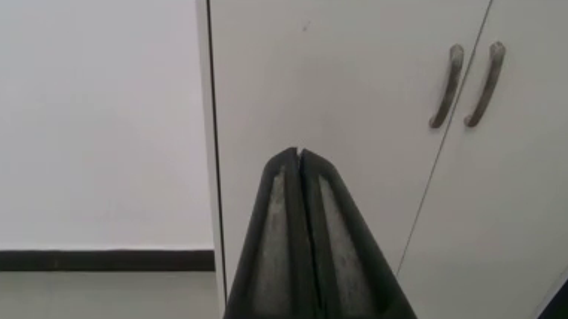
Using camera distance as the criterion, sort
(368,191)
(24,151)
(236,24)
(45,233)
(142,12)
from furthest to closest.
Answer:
(45,233) > (24,151) > (142,12) > (368,191) > (236,24)

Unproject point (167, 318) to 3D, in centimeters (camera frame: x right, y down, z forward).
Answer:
(-27.1, 36.8, 109.4)

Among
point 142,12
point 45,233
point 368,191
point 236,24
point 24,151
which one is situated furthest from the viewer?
point 45,233

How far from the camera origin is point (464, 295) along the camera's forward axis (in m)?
0.816

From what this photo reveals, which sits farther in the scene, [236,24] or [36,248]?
[36,248]

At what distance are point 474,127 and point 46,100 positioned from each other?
2.335ft

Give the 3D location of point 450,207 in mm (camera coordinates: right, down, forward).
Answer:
(224, 66, 667)

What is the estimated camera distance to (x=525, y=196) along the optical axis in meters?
0.662

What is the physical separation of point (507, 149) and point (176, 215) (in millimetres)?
709

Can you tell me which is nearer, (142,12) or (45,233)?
(142,12)

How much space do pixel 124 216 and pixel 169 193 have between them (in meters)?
0.132

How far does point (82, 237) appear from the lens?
43.40 inches

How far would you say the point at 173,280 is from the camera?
46.08 inches

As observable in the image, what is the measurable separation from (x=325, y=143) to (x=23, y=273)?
95.2 centimetres

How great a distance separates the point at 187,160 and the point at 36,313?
0.530 m

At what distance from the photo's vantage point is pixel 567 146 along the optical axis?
610mm

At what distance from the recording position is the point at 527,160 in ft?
2.030

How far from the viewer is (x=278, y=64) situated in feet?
1.636

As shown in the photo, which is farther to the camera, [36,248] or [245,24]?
[36,248]

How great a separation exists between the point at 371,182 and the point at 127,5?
0.468m

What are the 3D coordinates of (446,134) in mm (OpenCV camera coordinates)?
(189, -28, 583)

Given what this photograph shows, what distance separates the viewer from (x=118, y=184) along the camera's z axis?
3.289 ft

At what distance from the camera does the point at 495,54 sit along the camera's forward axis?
20.05 inches
